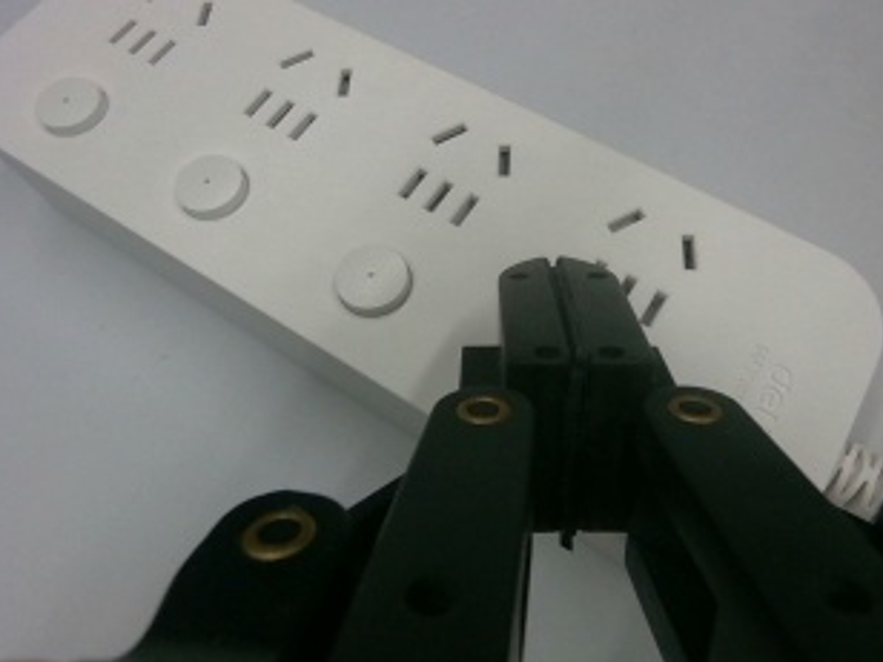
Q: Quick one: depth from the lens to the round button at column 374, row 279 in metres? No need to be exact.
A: About 0.12 m.
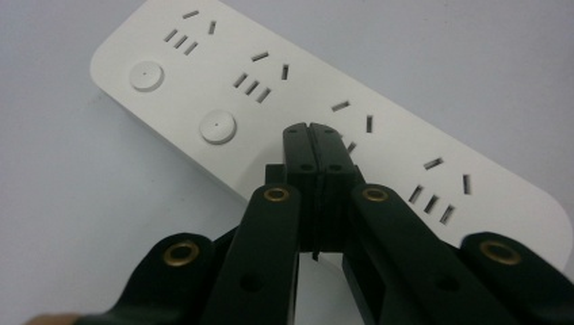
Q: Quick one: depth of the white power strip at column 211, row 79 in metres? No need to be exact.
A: About 0.13 m.
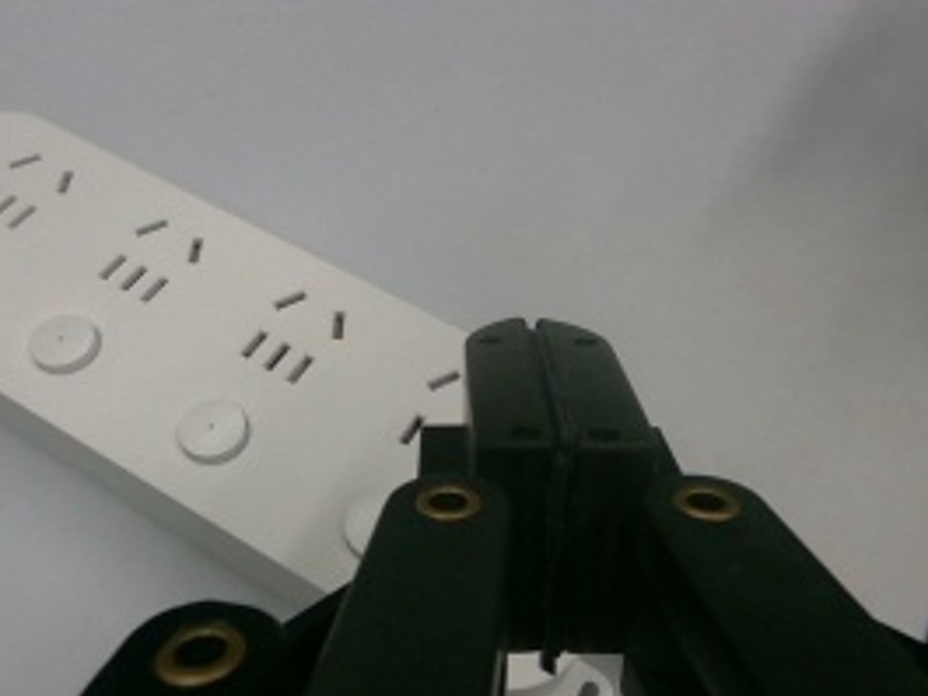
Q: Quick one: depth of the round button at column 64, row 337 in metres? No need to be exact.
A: About 0.17 m.
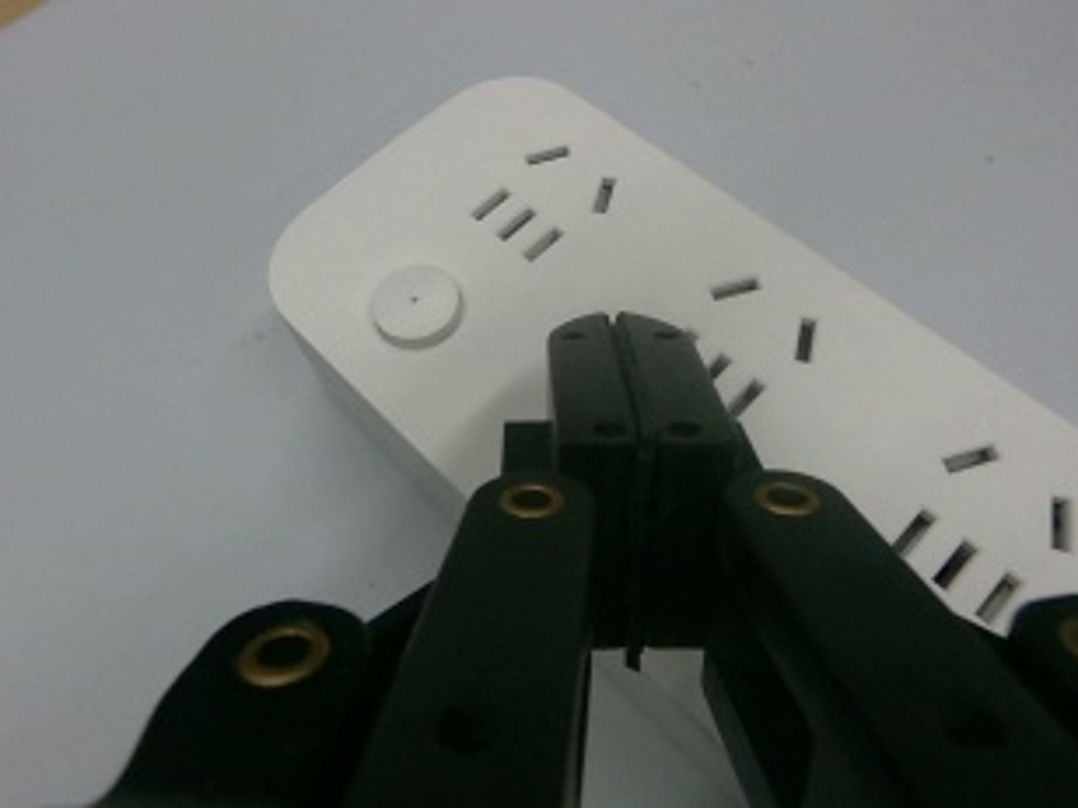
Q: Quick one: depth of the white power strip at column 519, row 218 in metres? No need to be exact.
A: About 0.13 m.
